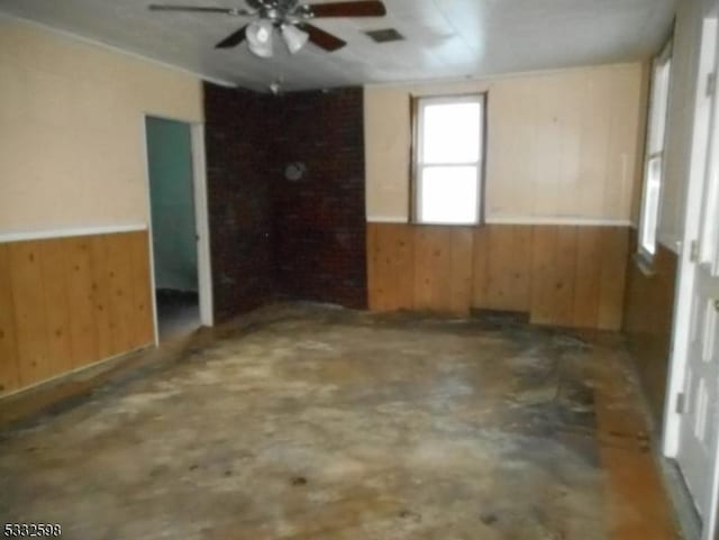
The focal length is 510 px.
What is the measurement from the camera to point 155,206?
6559mm

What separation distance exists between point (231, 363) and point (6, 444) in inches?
63.2

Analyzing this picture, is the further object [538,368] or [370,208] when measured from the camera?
[370,208]

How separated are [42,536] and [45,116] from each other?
2823 mm

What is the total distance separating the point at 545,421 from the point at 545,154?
118 inches

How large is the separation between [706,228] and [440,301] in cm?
352

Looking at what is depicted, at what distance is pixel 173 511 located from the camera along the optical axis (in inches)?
86.4

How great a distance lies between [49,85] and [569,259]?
15.4 ft

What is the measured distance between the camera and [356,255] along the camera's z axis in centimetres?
595

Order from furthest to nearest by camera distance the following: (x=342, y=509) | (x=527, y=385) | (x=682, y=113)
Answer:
1. (x=527, y=385)
2. (x=682, y=113)
3. (x=342, y=509)

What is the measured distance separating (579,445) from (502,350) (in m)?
1.61

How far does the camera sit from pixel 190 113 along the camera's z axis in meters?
4.91

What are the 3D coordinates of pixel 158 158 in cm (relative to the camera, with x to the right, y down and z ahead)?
(-252, -140, 640)

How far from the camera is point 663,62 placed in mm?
3852

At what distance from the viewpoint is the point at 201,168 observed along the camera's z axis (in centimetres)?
514

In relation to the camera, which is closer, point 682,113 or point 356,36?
point 682,113

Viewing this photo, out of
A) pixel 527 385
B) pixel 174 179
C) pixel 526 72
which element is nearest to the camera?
pixel 527 385

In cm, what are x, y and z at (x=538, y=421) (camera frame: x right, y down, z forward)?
(106, 90, 300)

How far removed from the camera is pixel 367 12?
2.60m

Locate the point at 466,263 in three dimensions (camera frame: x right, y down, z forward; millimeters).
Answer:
(1156, -73, 5477)

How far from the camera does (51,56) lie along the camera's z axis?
361 cm

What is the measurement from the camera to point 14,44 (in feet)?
11.0

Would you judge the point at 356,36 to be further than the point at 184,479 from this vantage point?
Yes
